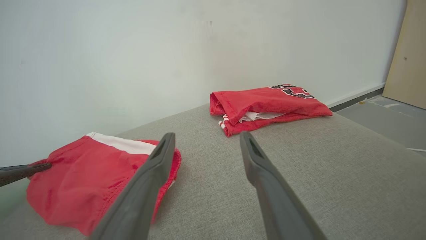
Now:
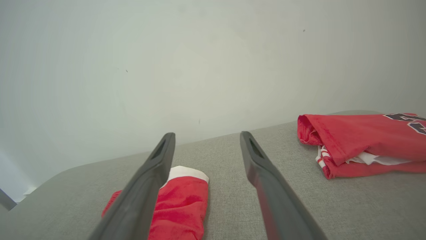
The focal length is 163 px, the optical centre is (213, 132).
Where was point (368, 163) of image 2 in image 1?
[253, 119]
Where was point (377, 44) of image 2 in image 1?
[268, 36]
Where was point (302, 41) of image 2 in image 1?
[210, 31]
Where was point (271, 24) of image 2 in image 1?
[180, 13]
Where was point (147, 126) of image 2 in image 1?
[59, 125]
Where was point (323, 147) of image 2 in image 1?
[225, 114]
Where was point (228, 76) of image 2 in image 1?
[146, 63]
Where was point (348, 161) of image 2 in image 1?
[241, 120]
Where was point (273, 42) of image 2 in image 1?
[185, 31]
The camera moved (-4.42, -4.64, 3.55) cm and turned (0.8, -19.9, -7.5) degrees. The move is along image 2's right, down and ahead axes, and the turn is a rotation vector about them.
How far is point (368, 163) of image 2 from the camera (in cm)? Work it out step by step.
In image 1: (253, 119)
Lens distortion: too large to triangulate
Depth ≈ 21.8 cm
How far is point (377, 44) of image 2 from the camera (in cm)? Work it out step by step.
In image 1: (268, 36)
Lens distortion: too large to triangulate
Depth ≈ 45.0 cm
